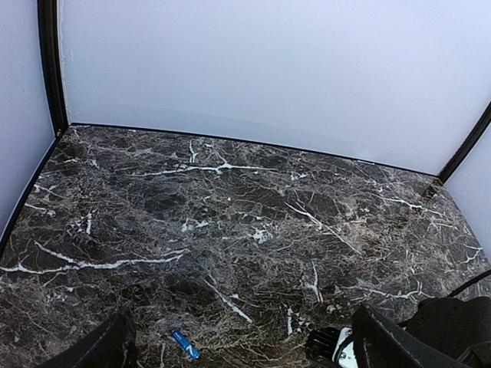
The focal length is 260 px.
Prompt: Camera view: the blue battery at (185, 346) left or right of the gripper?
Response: left

